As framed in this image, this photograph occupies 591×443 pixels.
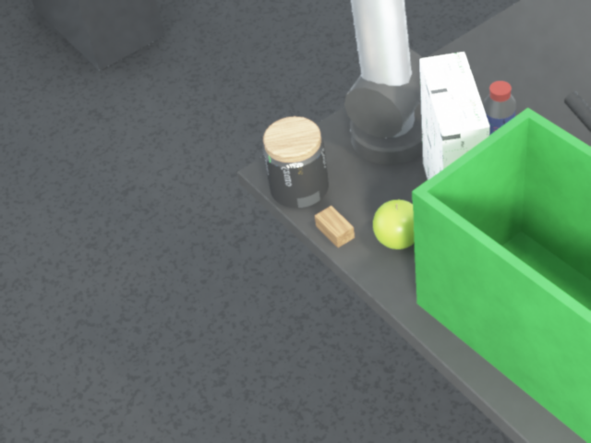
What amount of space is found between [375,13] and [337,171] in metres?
0.28

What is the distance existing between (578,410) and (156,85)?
5.867ft

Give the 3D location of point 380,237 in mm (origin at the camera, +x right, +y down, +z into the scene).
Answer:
(117, 22, 1527)

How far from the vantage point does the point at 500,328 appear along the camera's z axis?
4.392ft

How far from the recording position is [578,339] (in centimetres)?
121.1

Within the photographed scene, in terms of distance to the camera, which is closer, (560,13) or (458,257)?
(458,257)

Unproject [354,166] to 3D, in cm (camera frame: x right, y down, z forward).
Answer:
(8.8, -8.2, 166.9)

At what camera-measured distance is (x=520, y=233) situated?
5.072ft

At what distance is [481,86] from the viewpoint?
1.76 meters

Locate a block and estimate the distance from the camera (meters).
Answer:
(334,226), 1.565 meters

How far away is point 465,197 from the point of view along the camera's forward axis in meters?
1.39

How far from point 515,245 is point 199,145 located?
1.29 metres

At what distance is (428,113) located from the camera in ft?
4.96

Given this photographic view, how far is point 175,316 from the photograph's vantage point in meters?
2.35

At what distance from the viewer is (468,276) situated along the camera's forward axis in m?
1.33

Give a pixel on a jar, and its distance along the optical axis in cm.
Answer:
(295,162), 155.5 cm

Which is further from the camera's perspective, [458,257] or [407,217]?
[407,217]

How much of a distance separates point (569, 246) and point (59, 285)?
1310 mm

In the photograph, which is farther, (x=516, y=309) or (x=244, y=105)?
(x=244, y=105)
